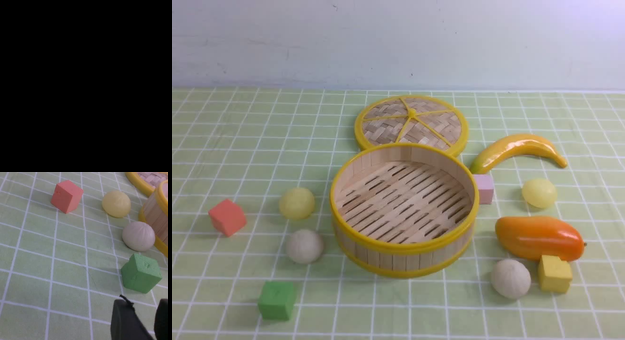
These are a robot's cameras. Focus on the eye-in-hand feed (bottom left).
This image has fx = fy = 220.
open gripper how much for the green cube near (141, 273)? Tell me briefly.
Maybe 2.0 inches.

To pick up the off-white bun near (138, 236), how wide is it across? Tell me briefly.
Just about 2.0 inches.

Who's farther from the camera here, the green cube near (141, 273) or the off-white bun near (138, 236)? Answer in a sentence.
I think the off-white bun.

